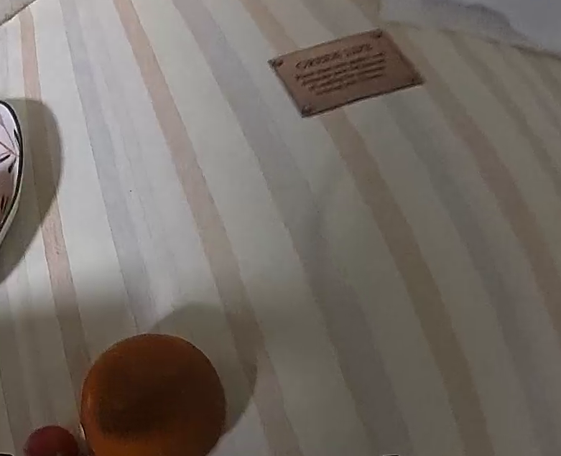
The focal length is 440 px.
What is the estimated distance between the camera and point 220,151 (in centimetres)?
22.6

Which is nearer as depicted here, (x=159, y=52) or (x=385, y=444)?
(x=385, y=444)

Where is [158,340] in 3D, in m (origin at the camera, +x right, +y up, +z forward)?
(-0.043, -0.039, 0.148)

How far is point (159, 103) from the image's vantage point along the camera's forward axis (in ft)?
0.804

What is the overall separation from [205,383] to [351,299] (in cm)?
7.6

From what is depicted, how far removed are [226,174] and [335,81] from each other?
82mm

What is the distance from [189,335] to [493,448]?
0.475 ft

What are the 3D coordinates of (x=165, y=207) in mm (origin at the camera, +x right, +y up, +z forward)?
(-56, 11, 217)

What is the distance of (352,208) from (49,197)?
165 mm

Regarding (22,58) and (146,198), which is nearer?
(146,198)

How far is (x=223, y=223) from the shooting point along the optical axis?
0.687 feet

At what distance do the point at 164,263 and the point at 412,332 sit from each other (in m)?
0.117

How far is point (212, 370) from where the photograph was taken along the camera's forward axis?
0.503 ft

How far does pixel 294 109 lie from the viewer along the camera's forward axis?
23.2 centimetres

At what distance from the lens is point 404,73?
236 mm

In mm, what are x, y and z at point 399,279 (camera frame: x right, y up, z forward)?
(52, -21, 191)

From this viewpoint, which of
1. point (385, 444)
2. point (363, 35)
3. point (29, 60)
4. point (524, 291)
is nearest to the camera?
point (385, 444)

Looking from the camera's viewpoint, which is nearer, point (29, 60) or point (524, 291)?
point (524, 291)

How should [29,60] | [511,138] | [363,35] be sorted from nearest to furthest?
[511,138]
[363,35]
[29,60]

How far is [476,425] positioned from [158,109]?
227 millimetres

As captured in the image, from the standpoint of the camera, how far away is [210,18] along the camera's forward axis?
27.1 cm

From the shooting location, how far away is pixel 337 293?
191 mm

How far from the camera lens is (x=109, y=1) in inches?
11.75
